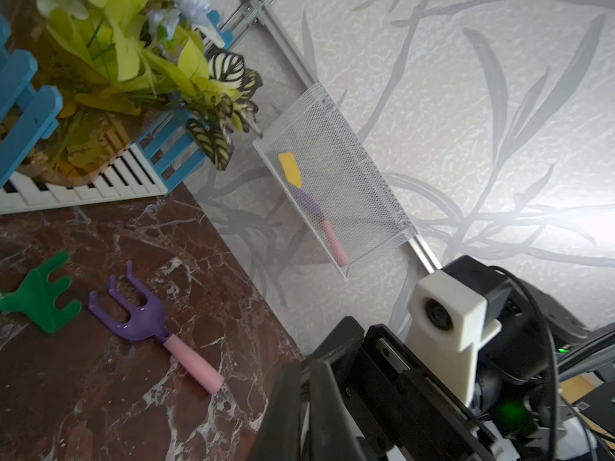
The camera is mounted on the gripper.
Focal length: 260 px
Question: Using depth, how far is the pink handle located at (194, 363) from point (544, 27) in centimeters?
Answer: 84.9

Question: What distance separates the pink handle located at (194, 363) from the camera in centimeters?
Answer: 36.4

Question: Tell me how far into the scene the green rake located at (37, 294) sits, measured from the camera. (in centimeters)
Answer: 26.9

